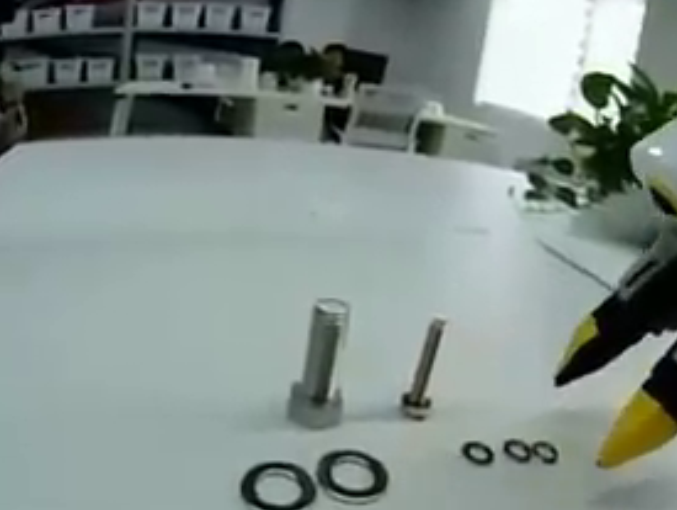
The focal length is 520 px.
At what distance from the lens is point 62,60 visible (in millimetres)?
4539

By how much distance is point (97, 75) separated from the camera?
4.702 m

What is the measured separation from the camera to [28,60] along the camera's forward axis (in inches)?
173.60

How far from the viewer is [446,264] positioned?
0.554m

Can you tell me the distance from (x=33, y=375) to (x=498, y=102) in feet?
13.527

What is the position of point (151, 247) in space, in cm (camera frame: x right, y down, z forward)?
(-17.7, -1.2, 47.8)

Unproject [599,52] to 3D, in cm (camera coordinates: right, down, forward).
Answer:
(165.0, -138.8, 288.6)

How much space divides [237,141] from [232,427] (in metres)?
0.927

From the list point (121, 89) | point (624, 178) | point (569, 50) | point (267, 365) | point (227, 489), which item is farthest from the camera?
point (569, 50)

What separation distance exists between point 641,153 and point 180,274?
35.3cm

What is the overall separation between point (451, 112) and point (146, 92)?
2.668 metres

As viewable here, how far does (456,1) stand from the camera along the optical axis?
176.35 inches

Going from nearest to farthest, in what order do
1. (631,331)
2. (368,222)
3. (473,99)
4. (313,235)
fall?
1. (631,331)
2. (313,235)
3. (368,222)
4. (473,99)

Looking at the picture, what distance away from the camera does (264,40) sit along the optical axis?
508.4 centimetres

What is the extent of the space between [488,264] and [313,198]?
0.861 ft

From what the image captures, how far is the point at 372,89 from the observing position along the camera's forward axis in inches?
126.48

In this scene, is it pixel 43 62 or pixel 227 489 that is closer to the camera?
pixel 227 489

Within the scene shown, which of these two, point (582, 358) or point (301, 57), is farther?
point (301, 57)

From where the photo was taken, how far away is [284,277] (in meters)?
0.451

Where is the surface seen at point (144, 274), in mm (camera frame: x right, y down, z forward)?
(-163, 12, 420)

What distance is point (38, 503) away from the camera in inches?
7.26

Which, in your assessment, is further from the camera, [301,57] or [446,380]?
[301,57]

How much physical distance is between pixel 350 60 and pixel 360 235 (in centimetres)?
354.3
